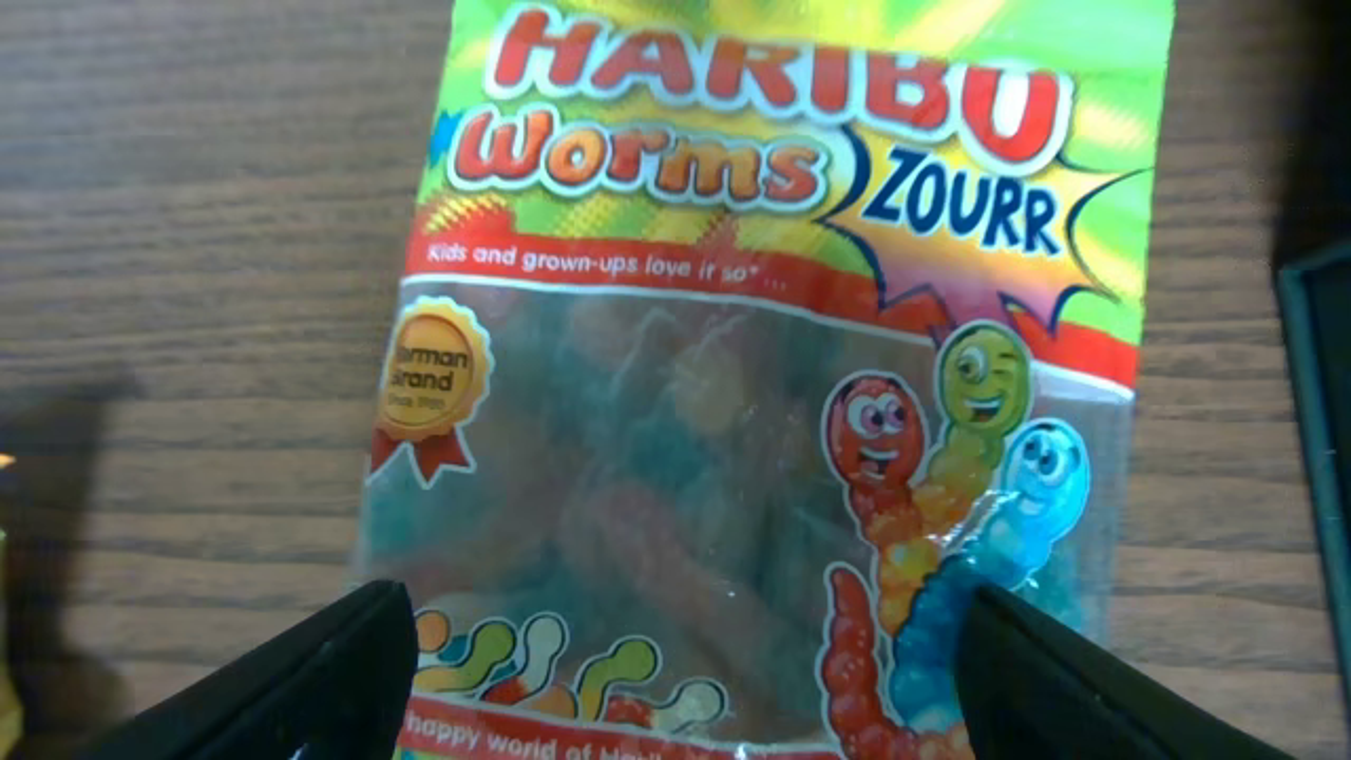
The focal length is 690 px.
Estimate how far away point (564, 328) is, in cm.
11.3
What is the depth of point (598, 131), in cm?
12.0
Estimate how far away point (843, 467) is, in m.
0.109
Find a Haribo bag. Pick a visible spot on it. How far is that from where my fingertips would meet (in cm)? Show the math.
Where the fingertips would meet: at (674, 623), depth ≈ 9.5 cm
Haribo bag: at (756, 381), depth ≈ 11.1 cm
Ahead = object depth - fingertip depth = 11.1 - 9.5 = 1.6 cm
Right of the fingertips ≈ 1.3 cm
Down from the fingertips ≈ -3.4 cm
Total distance = √(ahead² + right² + down²) = √(1.6² + 1.3² + (-3.4)²) = 4.0 cm
